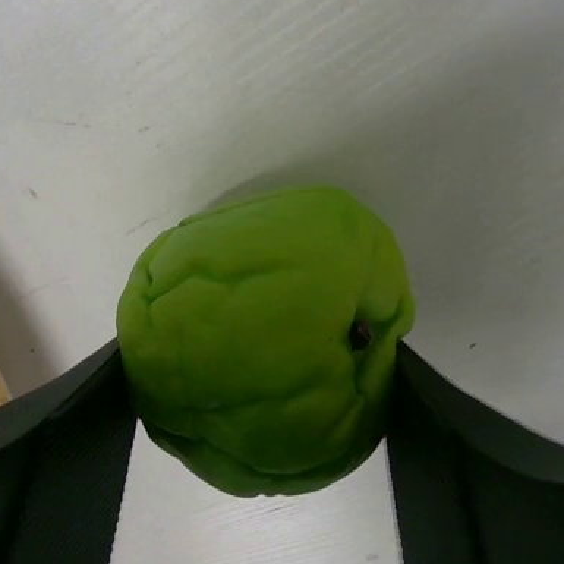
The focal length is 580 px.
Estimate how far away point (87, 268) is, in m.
0.174
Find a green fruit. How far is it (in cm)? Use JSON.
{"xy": [260, 308], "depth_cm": 10.9}
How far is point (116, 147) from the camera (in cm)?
14.9
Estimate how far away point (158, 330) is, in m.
0.115
